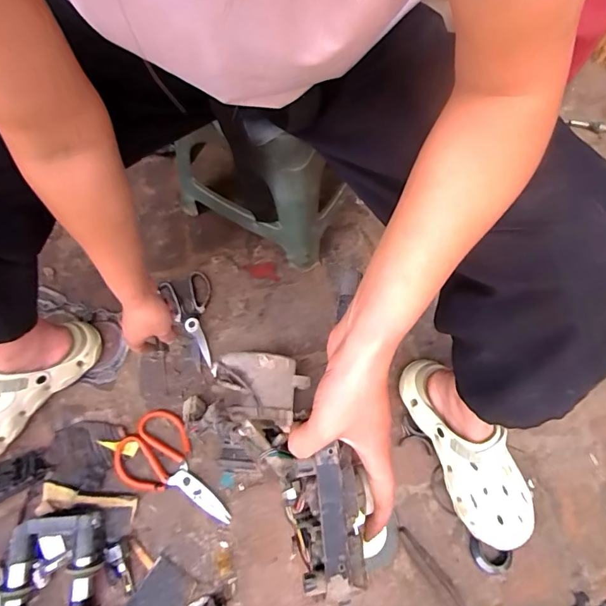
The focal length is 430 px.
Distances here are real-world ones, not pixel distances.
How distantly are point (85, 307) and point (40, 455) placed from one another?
9.51 inches

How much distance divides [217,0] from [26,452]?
0.721m

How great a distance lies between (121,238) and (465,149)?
0.348 meters

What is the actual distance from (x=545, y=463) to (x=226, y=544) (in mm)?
504

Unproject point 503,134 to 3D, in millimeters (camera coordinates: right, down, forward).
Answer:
(139, -119, 282)

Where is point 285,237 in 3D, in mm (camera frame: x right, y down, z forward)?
(-30, -122, 750)

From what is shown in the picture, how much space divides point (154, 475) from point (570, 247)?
65.2 centimetres

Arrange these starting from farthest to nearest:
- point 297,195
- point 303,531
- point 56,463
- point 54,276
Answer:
point 54,276 > point 56,463 > point 297,195 > point 303,531

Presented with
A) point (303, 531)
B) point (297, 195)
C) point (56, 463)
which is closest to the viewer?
point (303, 531)

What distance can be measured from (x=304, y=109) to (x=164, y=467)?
1.864ft

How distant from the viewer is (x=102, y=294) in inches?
32.29

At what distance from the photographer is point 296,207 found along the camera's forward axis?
67.5 cm

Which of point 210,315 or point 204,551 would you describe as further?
point 210,315

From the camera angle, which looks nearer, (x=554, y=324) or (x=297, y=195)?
(x=554, y=324)

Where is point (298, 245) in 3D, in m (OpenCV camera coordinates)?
(-0.007, -0.110, 0.764)

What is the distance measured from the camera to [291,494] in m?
0.396

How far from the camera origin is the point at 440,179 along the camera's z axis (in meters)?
0.299

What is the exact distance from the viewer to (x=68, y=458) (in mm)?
718

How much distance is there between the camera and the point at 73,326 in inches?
29.67

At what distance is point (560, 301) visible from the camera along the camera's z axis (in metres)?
0.310

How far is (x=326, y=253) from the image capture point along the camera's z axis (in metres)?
0.846

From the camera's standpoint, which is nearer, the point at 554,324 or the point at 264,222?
the point at 554,324

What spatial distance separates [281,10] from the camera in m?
0.222
